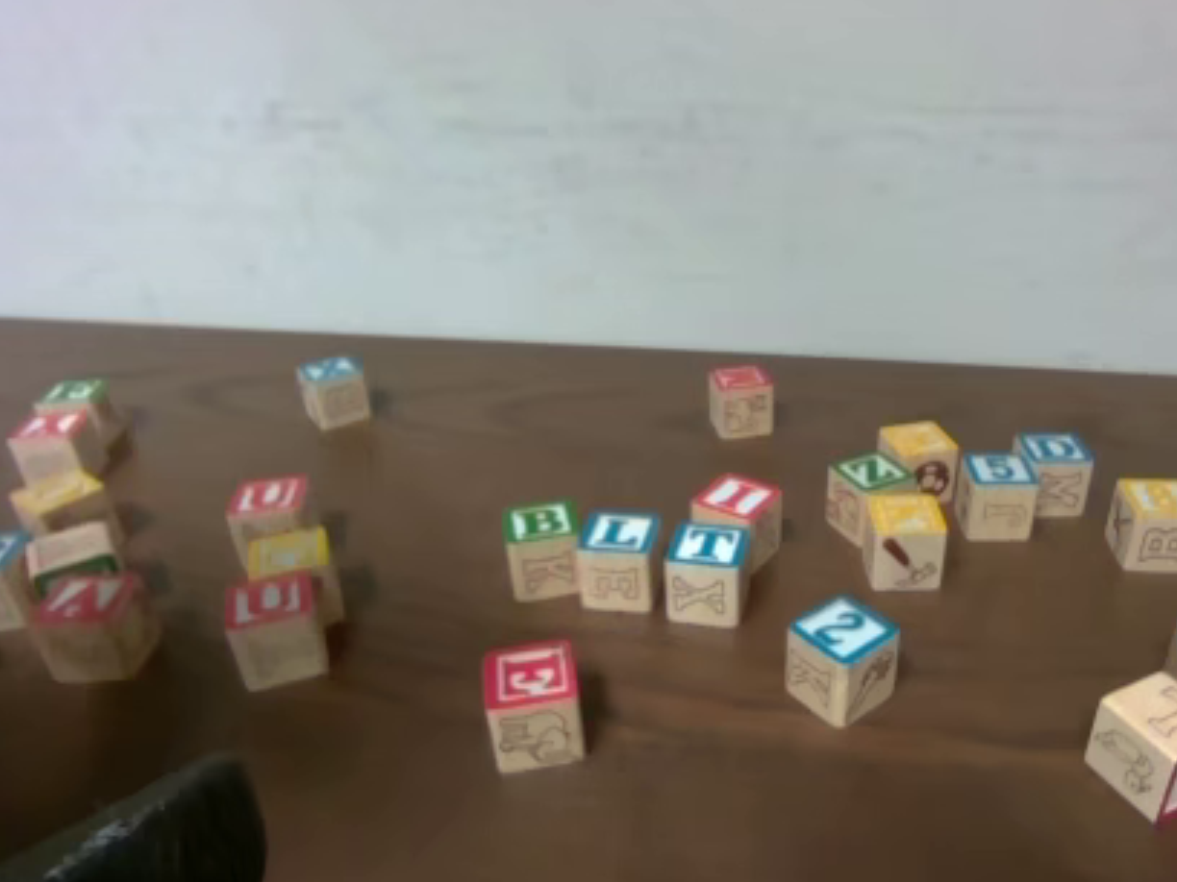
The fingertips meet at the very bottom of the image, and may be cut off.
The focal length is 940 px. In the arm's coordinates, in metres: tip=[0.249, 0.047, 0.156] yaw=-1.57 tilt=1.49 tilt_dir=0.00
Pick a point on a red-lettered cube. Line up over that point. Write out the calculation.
Red-lettered cube: at (275, 626)
Spot straight below the gripper: below the image
Offset right in the image ≈ -0.169 m
Offset up in the image ≈ 0.209 m
Image right, in the arm's axes = (cos(yaw), sin(yaw)) = (cos(-1.57), sin(-1.57)) = (0.001, -1.000)
Image up, in the arm's axes = (-sin(yaw), cos(yaw)) = (1.000, 0.001)
Move = offset right * image right + offset up * image up = -0.169 * (0.001, -1.000) + 0.209 * (1.000, 0.001) = (0.209, 0.169) m
Goal = tip + move = (0.249, 0.047) + (0.209, 0.169) = (0.458, 0.216) m
Distance to move = sqrt(0.209^2 + 0.169^2) = 0.269 m
Lined up before moving (within 0.02 m)? 0.269 >= 0.02, so no
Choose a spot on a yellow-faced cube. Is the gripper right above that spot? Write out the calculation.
Yellow-faced cube: at (1152, 526)
Spot straight below the gripper: below the image
Offset right in the image ≈ 0.179 m
Offset up in the image ≈ 0.282 m
Image right, in the arm's axes = (cos(yaw), sin(yaw)) = (cos(-1.57), sin(-1.57)) = (0.001, -1.000)
Image up, in the arm's axes = (-sin(yaw), cos(yaw)) = (1.000, 0.001)
Move = offset right * image right + offset up * image up = 0.179 * (0.001, -1.000) + 0.282 * (1.000, 0.001) = (0.282, -0.179) m
Goal = tip + move = (0.249, 0.047) + (0.282, -0.179) = (0.531, -0.132) m
Distance to move = sqrt(0.282^2 + (-0.179)^2) = 0.334 m
Lined up (within 0.02 m)? 0.334 >= 0.02, so no
